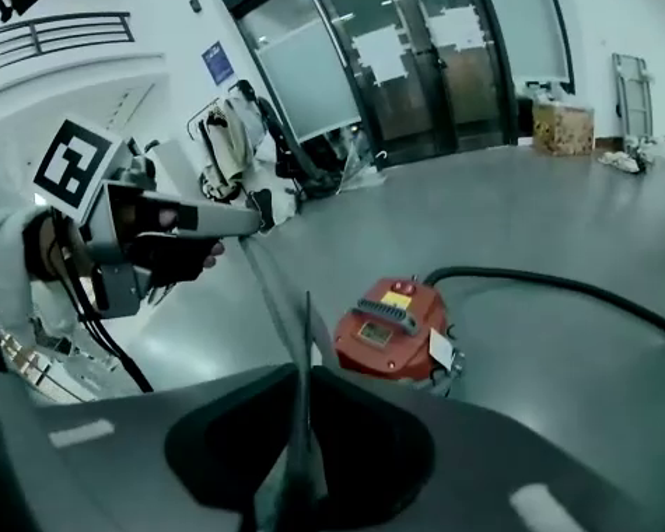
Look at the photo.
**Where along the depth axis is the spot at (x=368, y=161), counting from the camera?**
230.6 centimeters

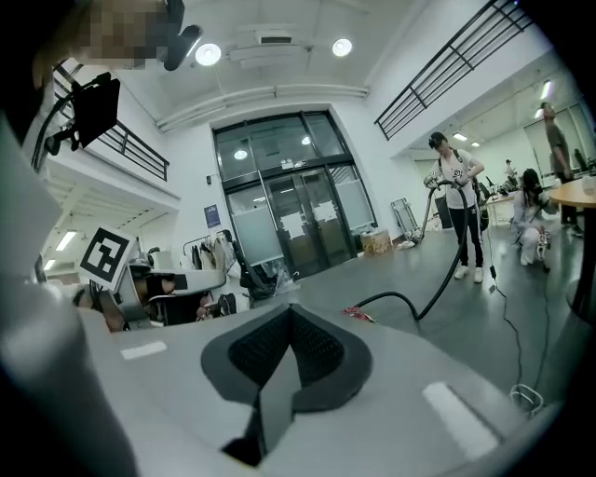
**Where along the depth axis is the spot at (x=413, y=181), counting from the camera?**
361.1 centimeters

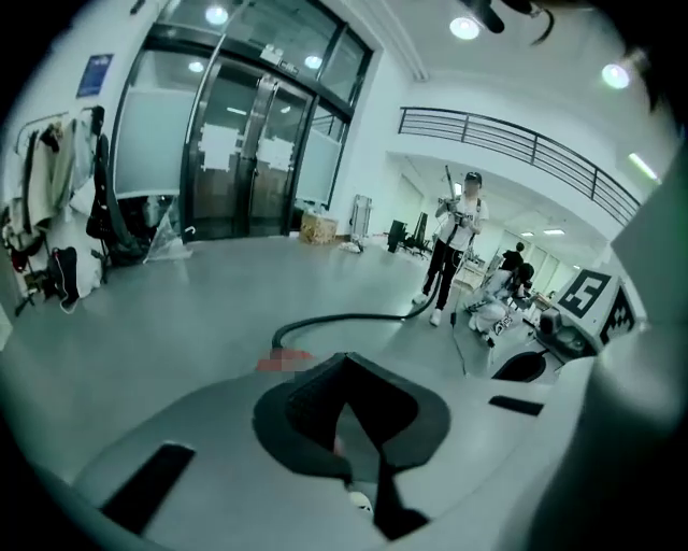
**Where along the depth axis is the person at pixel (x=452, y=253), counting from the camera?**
142.7 centimeters

